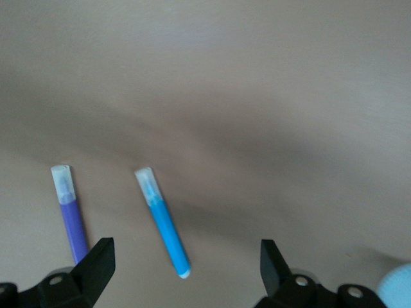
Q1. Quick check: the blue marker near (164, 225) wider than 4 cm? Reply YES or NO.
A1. NO

